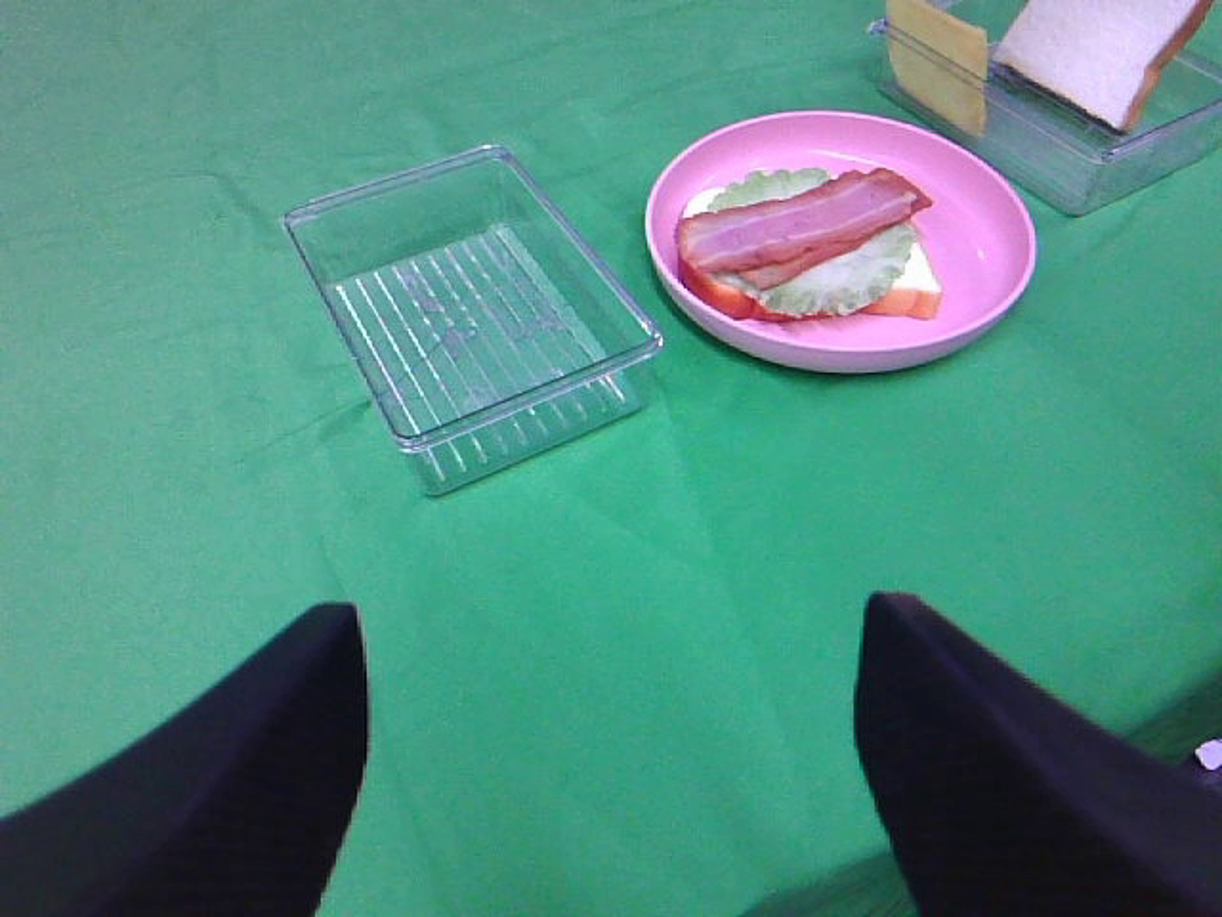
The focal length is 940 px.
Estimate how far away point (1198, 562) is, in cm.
41.2
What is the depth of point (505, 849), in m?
0.341
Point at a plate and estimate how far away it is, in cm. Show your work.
Position in the image: (978, 234)
Endpoints: (648, 241), (1035, 241)
Apparent span = 1035 - 648 = 387 px
Physical span ≈ 20.7 cm
Depth = focal length × physical span / apparent span = 940 × 20.7 / 387 = 50.3 cm
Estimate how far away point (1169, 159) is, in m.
0.575
